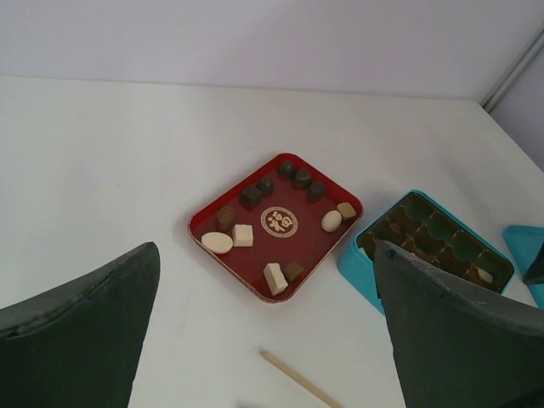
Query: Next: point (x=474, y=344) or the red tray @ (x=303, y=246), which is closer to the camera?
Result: point (x=474, y=344)
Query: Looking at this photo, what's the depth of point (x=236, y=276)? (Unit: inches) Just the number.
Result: 17.7
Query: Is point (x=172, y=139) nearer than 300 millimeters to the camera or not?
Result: no
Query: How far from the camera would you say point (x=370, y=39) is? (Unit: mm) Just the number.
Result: 722
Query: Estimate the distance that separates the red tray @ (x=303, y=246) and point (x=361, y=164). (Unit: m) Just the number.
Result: 0.231
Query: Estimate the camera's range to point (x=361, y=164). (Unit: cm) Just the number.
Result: 66.4
